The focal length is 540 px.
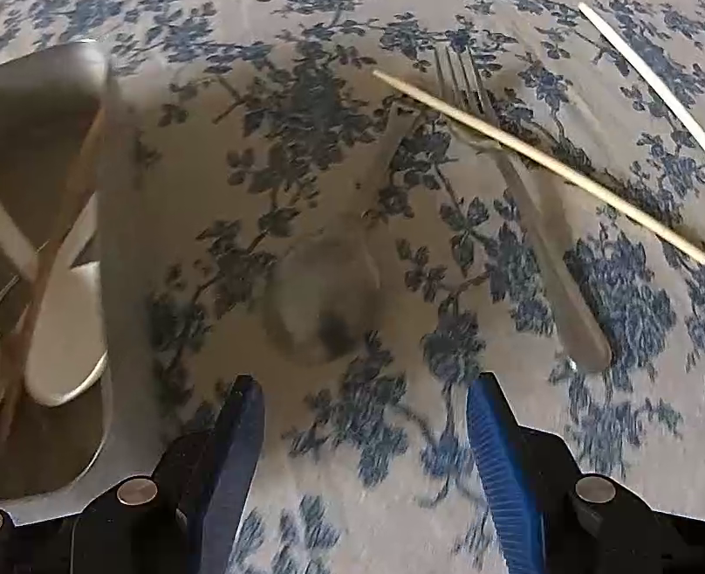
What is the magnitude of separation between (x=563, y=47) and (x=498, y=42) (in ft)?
0.14

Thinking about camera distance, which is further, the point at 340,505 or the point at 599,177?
the point at 599,177

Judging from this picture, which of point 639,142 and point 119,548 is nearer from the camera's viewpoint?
point 119,548

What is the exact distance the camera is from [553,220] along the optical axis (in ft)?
0.76

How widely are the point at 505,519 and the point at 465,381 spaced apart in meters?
0.11

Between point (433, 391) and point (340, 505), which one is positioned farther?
point (433, 391)

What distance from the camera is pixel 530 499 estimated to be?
0.260 feet

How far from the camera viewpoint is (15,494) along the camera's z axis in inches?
6.55

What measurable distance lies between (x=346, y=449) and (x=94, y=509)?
0.391 ft

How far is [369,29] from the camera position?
0.985 ft

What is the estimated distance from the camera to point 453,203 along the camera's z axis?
235 mm

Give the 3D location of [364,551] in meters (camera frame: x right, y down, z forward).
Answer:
(0.003, 0.089, 0.165)

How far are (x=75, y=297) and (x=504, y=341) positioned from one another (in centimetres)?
16.9

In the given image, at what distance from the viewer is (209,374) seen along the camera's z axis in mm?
196

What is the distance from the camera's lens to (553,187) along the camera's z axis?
240mm

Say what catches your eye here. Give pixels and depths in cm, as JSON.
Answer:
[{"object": "metal spoon", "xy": [321, 298], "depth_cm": 21.2}, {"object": "metal fork", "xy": [530, 219], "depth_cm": 23.0}, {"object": "pale chopstick", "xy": [547, 163], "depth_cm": 24.1}]

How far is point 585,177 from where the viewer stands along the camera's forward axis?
23.5 centimetres

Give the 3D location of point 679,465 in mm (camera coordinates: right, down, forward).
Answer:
(127, 72, 174)
